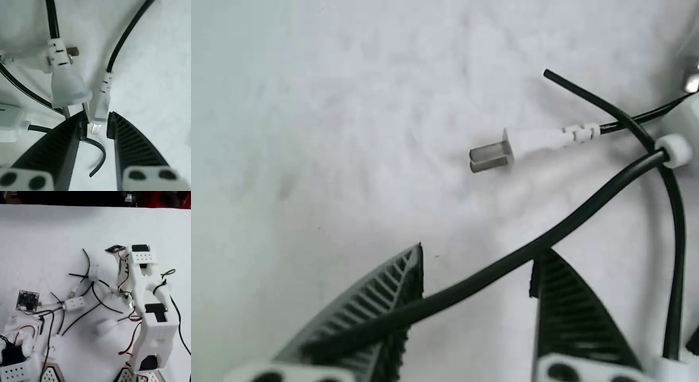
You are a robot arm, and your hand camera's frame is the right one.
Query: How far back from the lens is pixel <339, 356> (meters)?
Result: approx. 0.081 meters
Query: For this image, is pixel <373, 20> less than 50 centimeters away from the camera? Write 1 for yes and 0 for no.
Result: 1
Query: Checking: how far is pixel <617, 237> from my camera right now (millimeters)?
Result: approx. 137 millimeters
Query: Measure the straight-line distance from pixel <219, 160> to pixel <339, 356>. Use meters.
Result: approx. 0.150 meters
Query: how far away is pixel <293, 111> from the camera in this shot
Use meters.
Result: approx. 0.183 meters
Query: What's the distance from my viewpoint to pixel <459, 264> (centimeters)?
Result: approx. 14.8 centimeters
